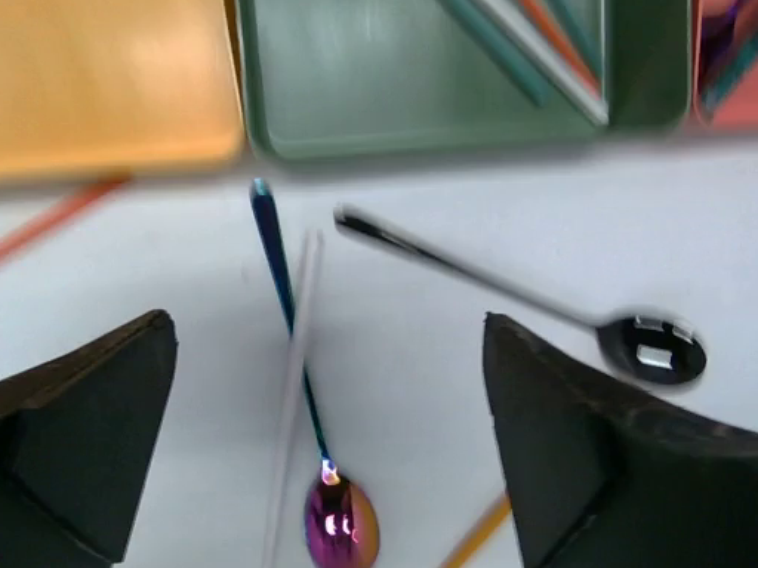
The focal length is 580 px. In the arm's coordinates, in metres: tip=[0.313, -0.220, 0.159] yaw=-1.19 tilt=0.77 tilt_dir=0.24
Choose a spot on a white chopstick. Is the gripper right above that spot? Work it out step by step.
White chopstick: pixel (310, 265)
Where the gripper would land: (300, 258)
Error right in the image ≈ 0.005 m
Error up in the image ≈ -0.003 m
Image right, in the arm's axes = (cos(yaw), sin(yaw)) = (cos(-1.19), sin(-1.19)) = (0.372, -0.928)
Image up, in the arm's axes = (-sin(yaw), cos(yaw)) = (0.928, 0.372)
Move = error right * image right + error up * image up = 0.005 * (0.372, -0.928) + (-0.003) * (0.928, 0.372) = (-0.001, -0.006) m
Goal = tip + move = (0.313, -0.220) + (-0.001, -0.006) = (0.312, -0.226) m
Length of the move = sqrt((-0.001)^2 + (-0.006)^2) = 0.006 m
Lined up (within 0.02 m)? 0.006 < 0.02, so yes
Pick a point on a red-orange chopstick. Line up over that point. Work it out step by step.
Red-orange chopstick: pixel (80, 201)
Where the gripper would land: (300, 258)
Error right in the image ≈ -0.106 m
Error up in the image ≈ 0.029 m
Image right, in the arm's axes = (cos(yaw), sin(yaw)) = (cos(-1.19), sin(-1.19)) = (0.372, -0.928)
Image up, in the arm's axes = (-sin(yaw), cos(yaw)) = (0.928, 0.372)
Move = error right * image right + error up * image up = -0.106 * (0.372, -0.928) + 0.029 * (0.928, 0.372) = (-0.013, 0.109) m
Goal = tip + move = (0.313, -0.220) + (-0.013, 0.109) = (0.300, -0.111) m
Length of the move = sqrt((-0.013)^2 + 0.109^2) = 0.110 m
Lined up already (within 0.02 m)? 0.110 >= 0.02, so no
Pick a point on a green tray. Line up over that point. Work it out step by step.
Green tray: pixel (360, 68)
Where the gripper would land: (300, 258)
Error right in the image ≈ 0.029 m
Error up in the image ≈ 0.093 m
Image right, in the arm's axes = (cos(yaw), sin(yaw)) = (cos(-1.19), sin(-1.19)) = (0.372, -0.928)
Image up, in the arm's axes = (-sin(yaw), cos(yaw)) = (0.928, 0.372)
Move = error right * image right + error up * image up = 0.029 * (0.372, -0.928) + 0.093 * (0.928, 0.372) = (0.097, 0.008) m
Goal = tip + move = (0.313, -0.220) + (0.097, 0.008) = (0.410, -0.212) m
Length of the move = sqrt(0.097^2 + 0.008^2) = 0.097 m
Lined up already (within 0.02 m)? 0.097 >= 0.02, so no
